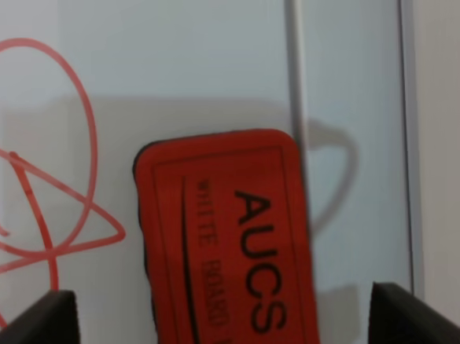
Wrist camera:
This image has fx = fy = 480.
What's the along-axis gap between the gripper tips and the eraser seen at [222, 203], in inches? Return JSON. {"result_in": 2.0}
